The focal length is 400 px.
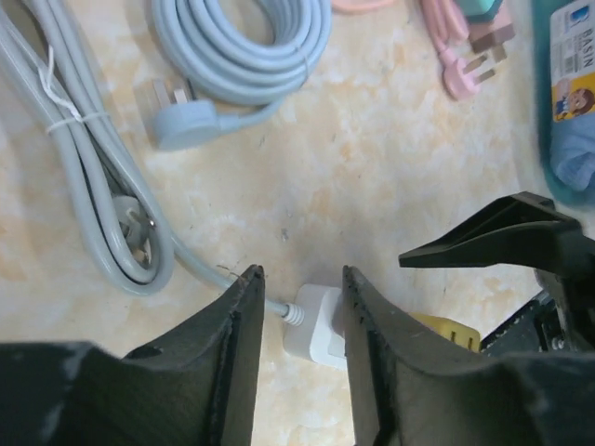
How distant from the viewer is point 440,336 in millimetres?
83

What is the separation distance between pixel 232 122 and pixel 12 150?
0.112 meters

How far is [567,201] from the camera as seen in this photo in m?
0.479

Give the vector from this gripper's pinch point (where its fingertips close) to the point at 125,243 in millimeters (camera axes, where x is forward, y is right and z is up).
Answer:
(35, -81, 10)

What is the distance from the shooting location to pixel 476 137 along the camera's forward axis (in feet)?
1.311

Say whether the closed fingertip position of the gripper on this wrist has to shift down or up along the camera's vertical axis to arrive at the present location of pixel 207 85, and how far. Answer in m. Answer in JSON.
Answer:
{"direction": "up", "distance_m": 0.098}

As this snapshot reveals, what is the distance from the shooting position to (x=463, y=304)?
0.370 metres

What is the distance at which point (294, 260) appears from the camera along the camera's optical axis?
0.277 m

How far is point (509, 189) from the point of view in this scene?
424 mm

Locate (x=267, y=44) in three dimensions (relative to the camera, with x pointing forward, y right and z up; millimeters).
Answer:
(279, -21, 124)

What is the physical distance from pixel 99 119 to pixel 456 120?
0.317 meters

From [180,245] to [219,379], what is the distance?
171 mm

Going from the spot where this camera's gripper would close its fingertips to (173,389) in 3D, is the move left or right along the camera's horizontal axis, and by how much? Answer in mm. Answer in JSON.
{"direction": "left", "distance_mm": 16}

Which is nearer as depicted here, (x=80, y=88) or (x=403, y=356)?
(x=403, y=356)

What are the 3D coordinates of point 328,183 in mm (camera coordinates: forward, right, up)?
(297, 23, 29)

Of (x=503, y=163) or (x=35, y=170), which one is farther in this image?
(x=503, y=163)

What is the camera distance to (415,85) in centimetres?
35.6

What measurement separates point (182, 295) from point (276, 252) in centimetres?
6.7

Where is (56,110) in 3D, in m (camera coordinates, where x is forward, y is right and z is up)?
(0.189, -0.114, 0.053)

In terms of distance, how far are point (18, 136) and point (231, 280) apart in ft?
0.442

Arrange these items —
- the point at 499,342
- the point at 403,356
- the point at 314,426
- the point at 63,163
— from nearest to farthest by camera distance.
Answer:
the point at 403,356, the point at 63,163, the point at 314,426, the point at 499,342

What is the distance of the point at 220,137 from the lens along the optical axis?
255 millimetres

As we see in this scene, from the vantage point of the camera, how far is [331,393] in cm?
28.5

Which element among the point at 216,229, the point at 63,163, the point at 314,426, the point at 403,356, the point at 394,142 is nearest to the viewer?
the point at 403,356

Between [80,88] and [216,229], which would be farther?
[216,229]

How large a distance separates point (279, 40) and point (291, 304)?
171 mm

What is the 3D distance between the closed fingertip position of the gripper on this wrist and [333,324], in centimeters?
11.3
